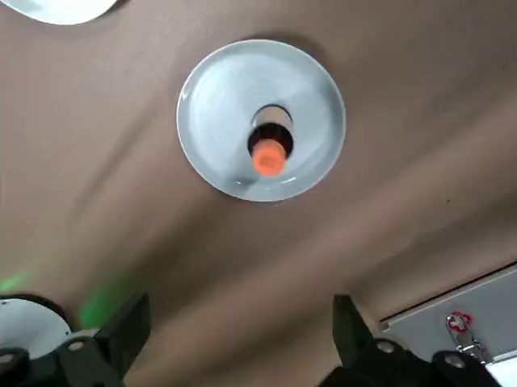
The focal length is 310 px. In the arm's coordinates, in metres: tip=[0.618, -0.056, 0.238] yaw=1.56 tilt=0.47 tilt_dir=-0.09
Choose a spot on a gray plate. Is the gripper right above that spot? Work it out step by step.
Gray plate: at (208, 105)
Where the gripper would land: (259, 165)
Gap right in the image ≈ -0.059 m
Gap up in the image ≈ 0.023 m
Image right, in the arm's axes = (cos(yaw), sin(yaw)) = (cos(1.56), sin(1.56)) = (0.011, 1.000)
Image up, in the arm's axes = (-sin(yaw), cos(yaw)) = (-1.000, 0.011)
Move = gap right · image right + gap up · image up = -0.059 · (0.011, 1.000) + 0.023 · (-1.000, 0.011) = (-0.024, -0.059) m
Goal = tip + move = (0.618, -0.056) + (-0.024, -0.059) = (0.594, -0.115) m
Distance to move = √((-0.024)² + (-0.059)²) = 0.064 m
Lined up (within 0.02 m)? 0.064 ≥ 0.02, so no
